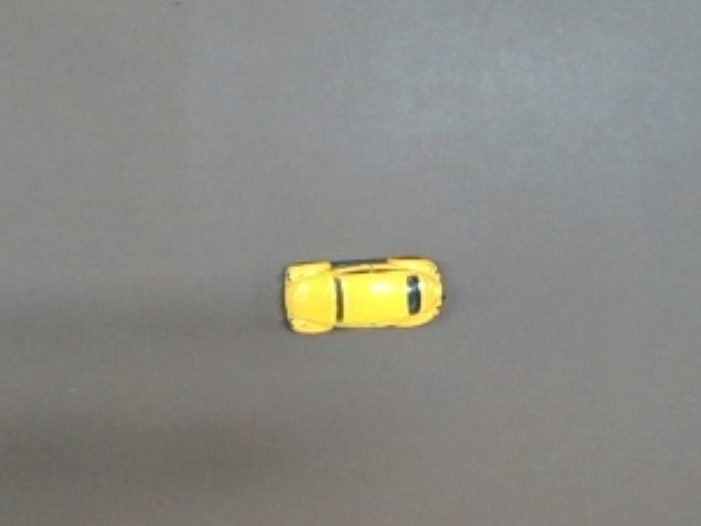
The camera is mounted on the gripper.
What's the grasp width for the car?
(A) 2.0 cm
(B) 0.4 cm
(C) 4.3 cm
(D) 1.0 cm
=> (C)
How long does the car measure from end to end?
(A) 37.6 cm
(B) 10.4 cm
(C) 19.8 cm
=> (B)
